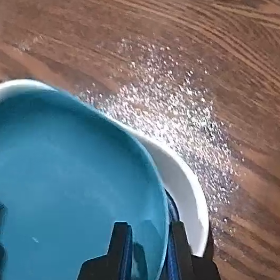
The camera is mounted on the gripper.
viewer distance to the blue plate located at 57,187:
0.152 m
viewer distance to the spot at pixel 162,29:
0.215 m
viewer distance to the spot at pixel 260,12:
0.213 m
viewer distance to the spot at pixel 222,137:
0.176 m
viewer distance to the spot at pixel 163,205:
0.125 m
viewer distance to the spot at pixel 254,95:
0.185 m
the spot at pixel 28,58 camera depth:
0.218 m
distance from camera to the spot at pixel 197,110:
0.185 m
